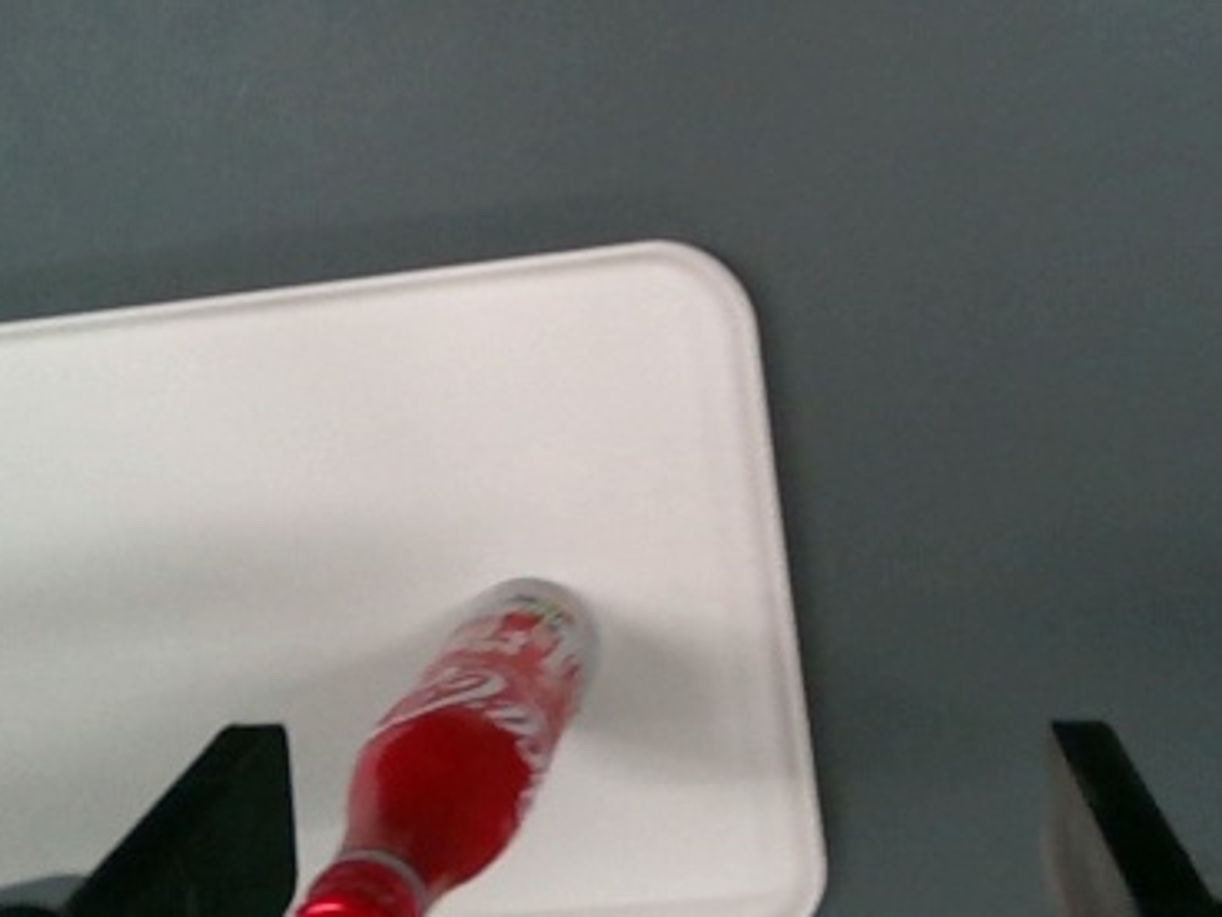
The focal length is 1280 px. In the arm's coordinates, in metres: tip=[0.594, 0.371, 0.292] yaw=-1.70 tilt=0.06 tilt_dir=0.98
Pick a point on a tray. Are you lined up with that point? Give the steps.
Tray: at (58, 506)
Where the gripper would land: (756, 372)
Offset right in the image ≈ -0.259 m
Offset up in the image ≈ -0.047 m
Image right, in the arm's axes = (cos(yaw), sin(yaw)) = (cos(-1.70), sin(-1.70)) = (-0.129, -0.992)
Image up, in the arm's axes = (-sin(yaw), cos(yaw)) = (0.992, -0.129)
Move = offset right * image right + offset up * image up = -0.259 * (-0.129, -0.992) + (-0.047) * (0.992, -0.129) = (-0.013, 0.263) m
Target = tip + move = (0.594, 0.371) + (-0.013, 0.263) = (0.581, 0.634) m
Length of the move = sqrt((-0.013)^2 + 0.263^2) = 0.263 m
Lined up (within 0.02 m)? 0.263 >= 0.02, so no
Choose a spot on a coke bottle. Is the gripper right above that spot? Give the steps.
Coke bottle: at (436, 789)
Where the gripper would land: (756, 372)
Offset right in the image ≈ -0.079 m
Offset up in the image ≈ -0.087 m
Image right, in the arm's axes = (cos(yaw), sin(yaw)) = (cos(-1.70), sin(-1.70)) = (-0.129, -0.992)
Image up, in the arm's axes = (-sin(yaw), cos(yaw)) = (0.992, -0.129)
Move = offset right * image right + offset up * image up = -0.079 * (-0.129, -0.992) + (-0.087) * (0.992, -0.129) = (-0.076, 0.090) m
Target = tip + move = (0.594, 0.371) + (-0.076, 0.090) = (0.518, 0.461) m
Length of the move = sqrt((-0.076)^2 + 0.090^2) = 0.118 m
Lined up (within 0.02 m)? 0.118 >= 0.02, so no
